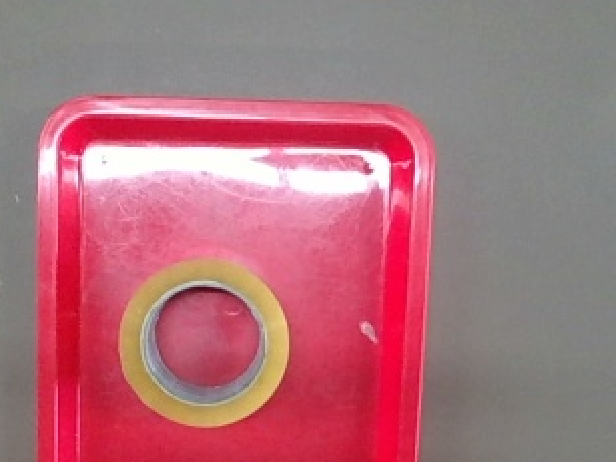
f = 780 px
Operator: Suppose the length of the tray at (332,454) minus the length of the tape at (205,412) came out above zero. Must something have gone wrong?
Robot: no
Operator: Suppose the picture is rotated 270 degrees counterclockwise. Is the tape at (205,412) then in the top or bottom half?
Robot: top
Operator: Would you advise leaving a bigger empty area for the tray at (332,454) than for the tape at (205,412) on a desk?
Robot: yes
